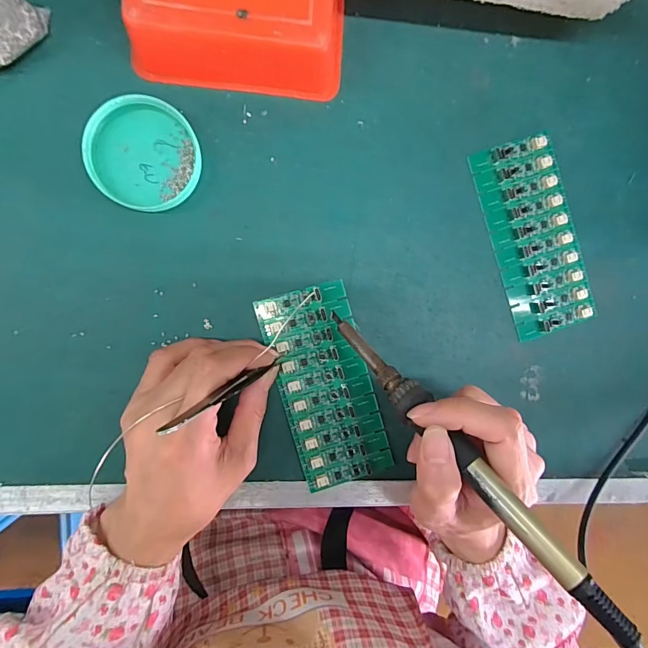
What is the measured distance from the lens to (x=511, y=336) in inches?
11.53

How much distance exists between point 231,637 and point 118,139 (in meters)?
0.334

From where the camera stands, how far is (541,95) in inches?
11.30

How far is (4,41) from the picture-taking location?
253mm

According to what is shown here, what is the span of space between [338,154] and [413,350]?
0.146 m

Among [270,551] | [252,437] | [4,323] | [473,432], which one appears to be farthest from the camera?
[270,551]

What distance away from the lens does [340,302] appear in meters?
0.284

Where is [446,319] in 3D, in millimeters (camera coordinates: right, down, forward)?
(90, -3, 290)

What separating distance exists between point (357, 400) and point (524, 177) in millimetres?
200

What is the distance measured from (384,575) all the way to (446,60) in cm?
44.1

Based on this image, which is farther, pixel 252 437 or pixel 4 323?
pixel 4 323

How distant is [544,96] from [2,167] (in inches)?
14.47

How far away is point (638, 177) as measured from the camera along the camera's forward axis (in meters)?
0.293

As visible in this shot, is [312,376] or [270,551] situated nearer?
[312,376]

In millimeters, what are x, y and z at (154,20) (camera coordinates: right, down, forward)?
(-92, -165, 233)

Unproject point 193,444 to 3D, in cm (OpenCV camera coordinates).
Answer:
(-6.6, 6.2, 20.7)

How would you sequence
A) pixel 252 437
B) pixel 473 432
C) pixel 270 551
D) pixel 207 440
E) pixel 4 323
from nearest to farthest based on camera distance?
pixel 473 432 < pixel 207 440 < pixel 252 437 < pixel 4 323 < pixel 270 551

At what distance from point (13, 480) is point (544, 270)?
395mm

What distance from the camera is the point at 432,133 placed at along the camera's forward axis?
11.15 inches

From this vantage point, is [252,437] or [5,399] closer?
[252,437]

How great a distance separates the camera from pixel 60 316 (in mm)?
276

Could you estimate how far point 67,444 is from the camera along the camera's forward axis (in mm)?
277

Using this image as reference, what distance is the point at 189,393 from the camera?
0.215m
